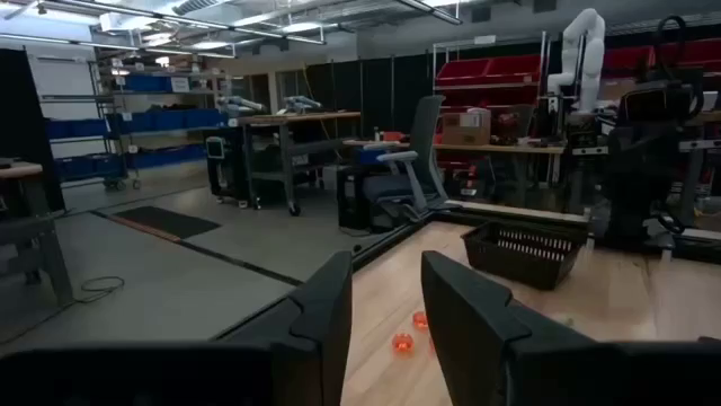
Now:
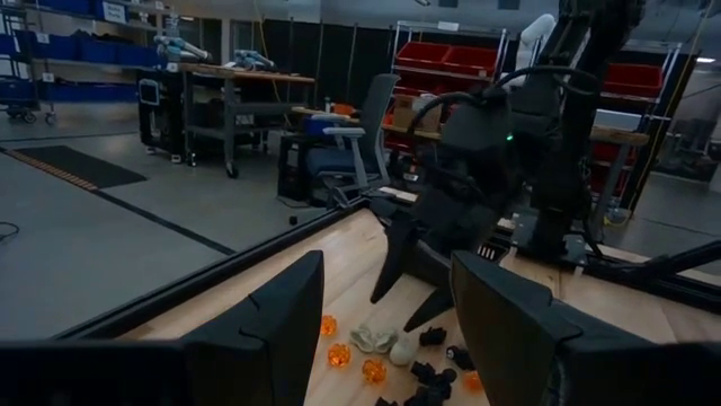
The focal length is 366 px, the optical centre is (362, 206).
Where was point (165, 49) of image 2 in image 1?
[225, 107]
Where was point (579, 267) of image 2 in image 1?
[666, 251]
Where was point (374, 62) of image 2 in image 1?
[415, 87]
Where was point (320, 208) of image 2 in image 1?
[381, 234]
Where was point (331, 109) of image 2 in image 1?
[381, 138]
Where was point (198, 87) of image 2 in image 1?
[255, 137]
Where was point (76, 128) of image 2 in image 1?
[156, 189]
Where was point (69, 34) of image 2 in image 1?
[145, 109]
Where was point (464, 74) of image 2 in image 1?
[508, 83]
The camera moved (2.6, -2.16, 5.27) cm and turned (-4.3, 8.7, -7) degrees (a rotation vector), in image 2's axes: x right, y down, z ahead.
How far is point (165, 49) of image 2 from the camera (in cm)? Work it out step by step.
Match in image 1: (225, 107)
Lens distortion: small
Without the rotation = (225, 107) rotated by (4.3, -8.7, 7) degrees = (169, 47)
Disparity in x = 169 − 165 = 4 px, too small to triangulate
Depth by eye ≈ 345.3 cm
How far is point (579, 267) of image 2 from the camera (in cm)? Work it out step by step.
Match in image 1: (666, 251)
Lens distortion: small
Without the rotation = (666, 251) rotated by (4.3, -8.7, 7) degrees = (575, 250)
Disparity in y = 250 − 267 = -17 px
Pixels from centre = 250 − 206 = 44 px
Depth = (focal length × move down − pixels from centre × move ahead) / disparity = (366 × (-2.16) − 44 × 5.27) / (-17) = (-790.56 − 231.88) / (-17) = -1022.44 / (-17) = 60.1 cm
